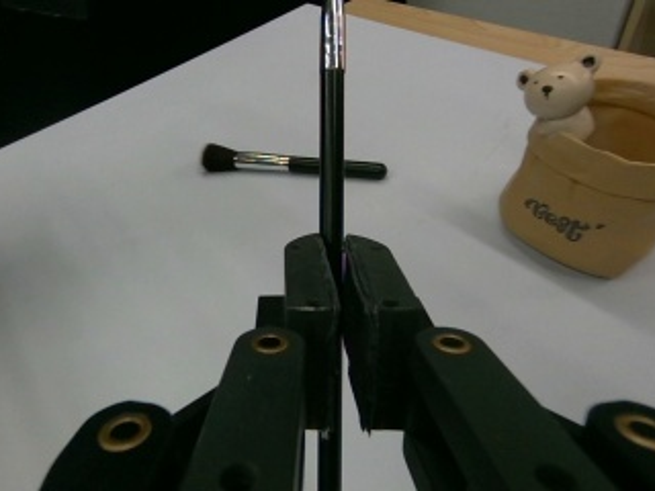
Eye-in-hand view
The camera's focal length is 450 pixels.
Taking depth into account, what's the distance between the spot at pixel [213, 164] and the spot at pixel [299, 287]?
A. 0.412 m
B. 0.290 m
B
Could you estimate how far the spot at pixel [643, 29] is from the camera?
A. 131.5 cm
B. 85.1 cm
A
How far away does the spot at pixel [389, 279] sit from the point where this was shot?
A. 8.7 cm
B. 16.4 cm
A
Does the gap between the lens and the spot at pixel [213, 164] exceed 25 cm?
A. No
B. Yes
B
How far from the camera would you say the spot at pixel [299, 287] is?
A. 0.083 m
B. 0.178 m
A
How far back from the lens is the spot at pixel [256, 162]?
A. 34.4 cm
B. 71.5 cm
A
